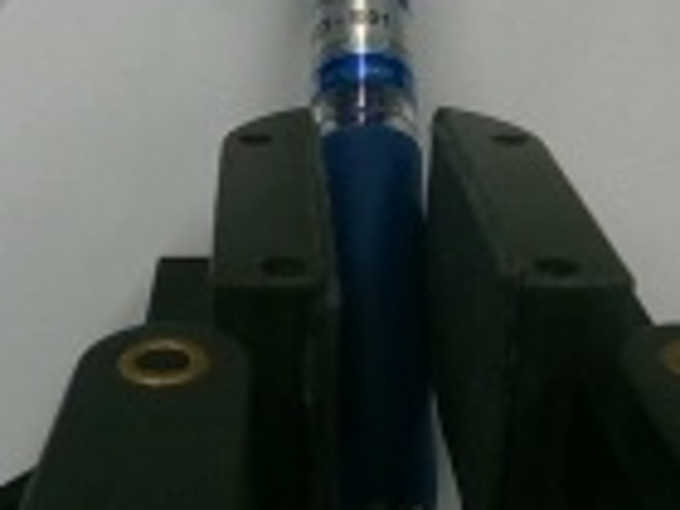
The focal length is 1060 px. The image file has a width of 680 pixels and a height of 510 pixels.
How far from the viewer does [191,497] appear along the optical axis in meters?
0.06

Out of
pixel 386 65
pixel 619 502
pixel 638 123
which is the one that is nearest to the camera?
pixel 619 502

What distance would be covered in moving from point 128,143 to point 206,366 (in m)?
0.06

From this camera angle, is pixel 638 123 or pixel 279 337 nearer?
pixel 279 337

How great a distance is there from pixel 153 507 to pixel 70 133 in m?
0.08

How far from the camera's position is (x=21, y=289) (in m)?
0.12

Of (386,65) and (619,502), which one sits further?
(386,65)

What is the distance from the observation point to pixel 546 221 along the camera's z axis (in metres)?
0.09

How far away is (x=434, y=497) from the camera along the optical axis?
3.60 inches

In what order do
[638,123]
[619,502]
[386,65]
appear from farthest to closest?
[638,123] > [386,65] > [619,502]

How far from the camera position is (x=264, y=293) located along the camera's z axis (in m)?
0.07

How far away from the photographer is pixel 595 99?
13.0 centimetres

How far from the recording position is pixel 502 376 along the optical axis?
0.08 m

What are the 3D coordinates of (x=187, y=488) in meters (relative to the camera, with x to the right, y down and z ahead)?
(-0.009, 0.013, 0.061)

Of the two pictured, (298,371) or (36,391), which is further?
(36,391)

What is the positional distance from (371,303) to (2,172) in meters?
0.06

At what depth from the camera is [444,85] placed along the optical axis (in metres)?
0.13

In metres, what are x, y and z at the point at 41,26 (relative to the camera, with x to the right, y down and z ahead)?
(-0.039, -0.030, 0.137)

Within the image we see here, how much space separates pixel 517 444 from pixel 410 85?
1.63 inches

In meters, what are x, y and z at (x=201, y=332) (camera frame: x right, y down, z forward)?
(-0.010, 0.005, 0.074)

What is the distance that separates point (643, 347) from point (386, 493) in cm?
2.6

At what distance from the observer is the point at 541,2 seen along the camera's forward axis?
0.14 m
